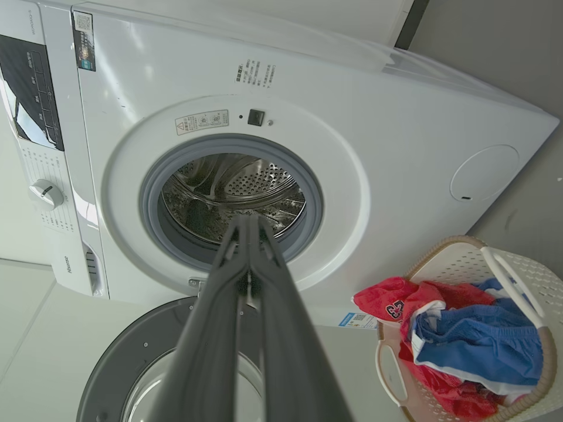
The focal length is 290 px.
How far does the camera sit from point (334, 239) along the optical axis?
60.2 centimetres

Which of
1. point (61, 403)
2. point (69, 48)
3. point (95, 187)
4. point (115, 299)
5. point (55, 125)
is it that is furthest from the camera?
point (61, 403)

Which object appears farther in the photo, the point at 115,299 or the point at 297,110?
the point at 115,299

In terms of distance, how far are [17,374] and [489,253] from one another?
1538 mm

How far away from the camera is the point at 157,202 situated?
50.9 cm

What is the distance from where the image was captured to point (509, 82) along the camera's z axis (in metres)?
0.600

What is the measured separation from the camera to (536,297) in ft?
1.238

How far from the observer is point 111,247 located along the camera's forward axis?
0.539 metres

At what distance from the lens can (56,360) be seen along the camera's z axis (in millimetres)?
1074

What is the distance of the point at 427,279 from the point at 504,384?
0.606ft

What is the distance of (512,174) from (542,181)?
0.047m

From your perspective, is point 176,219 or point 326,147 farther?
point 176,219

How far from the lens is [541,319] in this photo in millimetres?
343

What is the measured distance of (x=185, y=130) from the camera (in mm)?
425

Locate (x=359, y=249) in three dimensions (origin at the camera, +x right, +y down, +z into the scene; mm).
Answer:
(153, 77, 603)

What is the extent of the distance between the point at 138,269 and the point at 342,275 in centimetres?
43.8

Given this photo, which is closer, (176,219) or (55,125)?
(55,125)

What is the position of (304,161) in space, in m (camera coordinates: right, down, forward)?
(0.036, -0.081, 0.483)

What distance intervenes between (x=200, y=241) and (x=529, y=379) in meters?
0.617

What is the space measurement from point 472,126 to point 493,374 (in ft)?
1.187

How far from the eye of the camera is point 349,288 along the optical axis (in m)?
0.685

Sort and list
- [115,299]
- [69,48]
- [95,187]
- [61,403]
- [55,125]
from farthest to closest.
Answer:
1. [61,403]
2. [115,299]
3. [95,187]
4. [55,125]
5. [69,48]

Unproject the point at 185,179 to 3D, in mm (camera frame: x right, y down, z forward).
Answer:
(-306, -100, 899)
